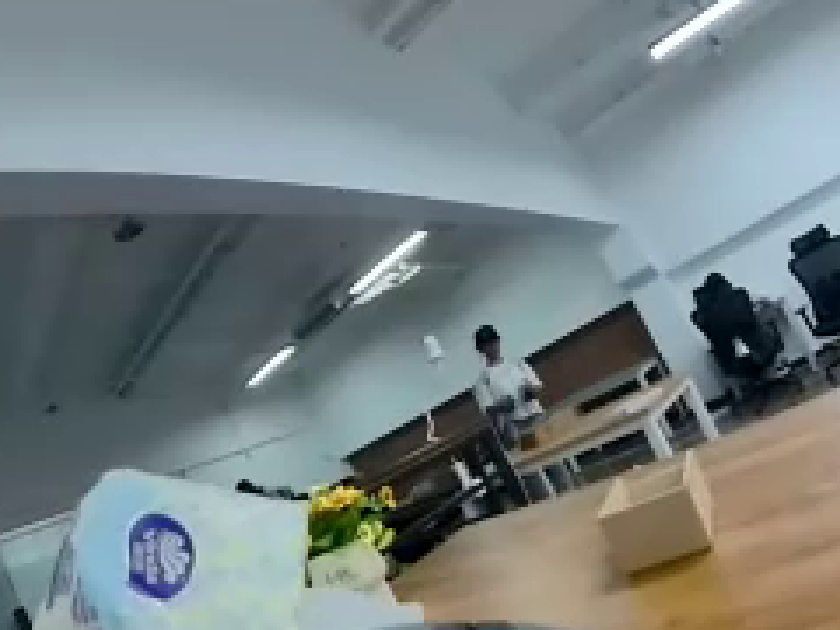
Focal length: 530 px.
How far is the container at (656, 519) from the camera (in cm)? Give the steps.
Real size ≈ 13.4 cm
Edges: (603, 536), (708, 499)
Apparent size = √((708 - 603)² + (536 - 499)²) = 111 px
Depth = focal length · real size / apparent size = 530 · 13.4 / 111 = 64.0 cm
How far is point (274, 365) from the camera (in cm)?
657.1
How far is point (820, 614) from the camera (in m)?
0.357
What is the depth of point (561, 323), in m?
6.142
